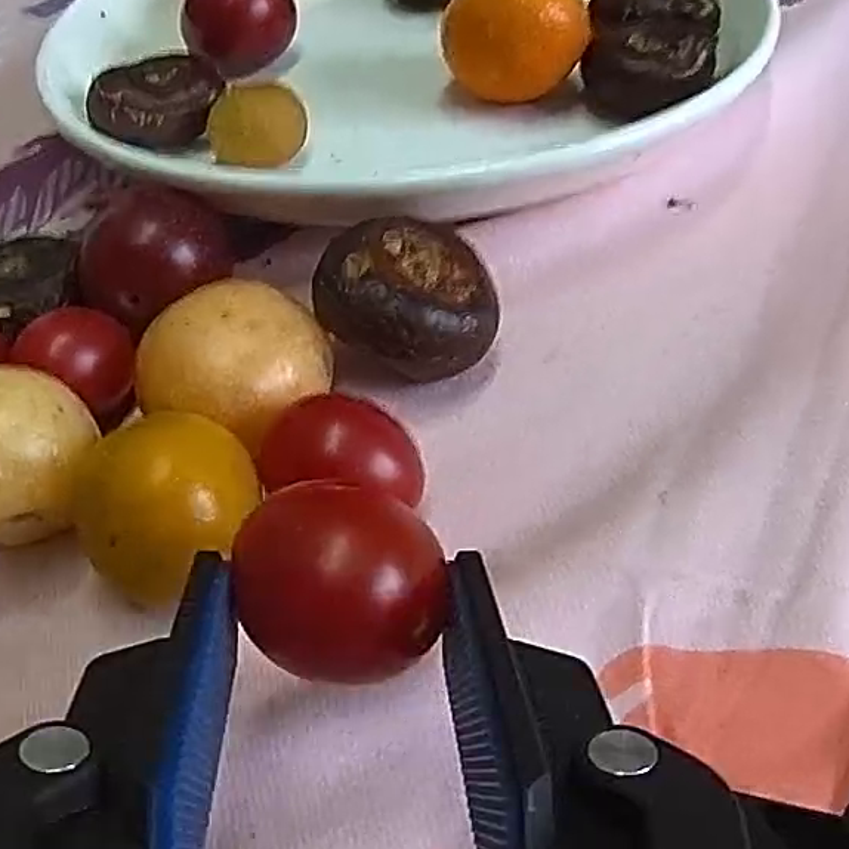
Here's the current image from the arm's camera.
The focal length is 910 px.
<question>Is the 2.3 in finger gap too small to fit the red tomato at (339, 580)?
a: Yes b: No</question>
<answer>b</answer>
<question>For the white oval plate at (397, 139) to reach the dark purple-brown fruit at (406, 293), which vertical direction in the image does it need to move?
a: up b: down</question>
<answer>b</answer>
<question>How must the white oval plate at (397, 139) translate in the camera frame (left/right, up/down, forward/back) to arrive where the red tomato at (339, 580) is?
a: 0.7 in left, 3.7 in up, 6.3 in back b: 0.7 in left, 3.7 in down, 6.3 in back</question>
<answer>b</answer>
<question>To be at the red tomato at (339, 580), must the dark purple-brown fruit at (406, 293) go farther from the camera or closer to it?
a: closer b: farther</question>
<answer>a</answer>
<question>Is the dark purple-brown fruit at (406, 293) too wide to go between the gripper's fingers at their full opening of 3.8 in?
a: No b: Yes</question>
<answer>a</answer>
